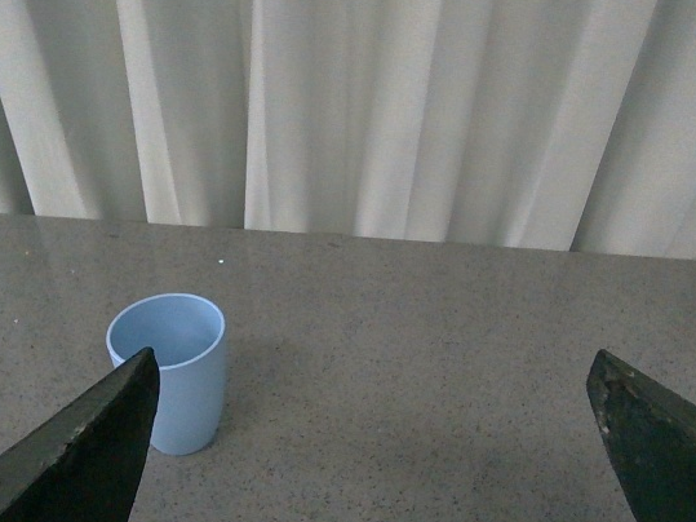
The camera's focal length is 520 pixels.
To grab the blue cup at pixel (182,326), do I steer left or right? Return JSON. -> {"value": "left"}
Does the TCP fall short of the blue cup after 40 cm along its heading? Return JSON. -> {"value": false}
